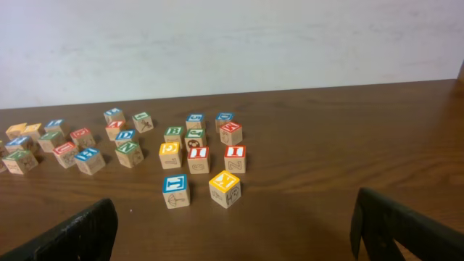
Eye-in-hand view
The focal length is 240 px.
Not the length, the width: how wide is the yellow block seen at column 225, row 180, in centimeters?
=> I'd estimate 2.8 centimeters.
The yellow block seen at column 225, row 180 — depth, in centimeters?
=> Estimated at 30.5 centimeters.
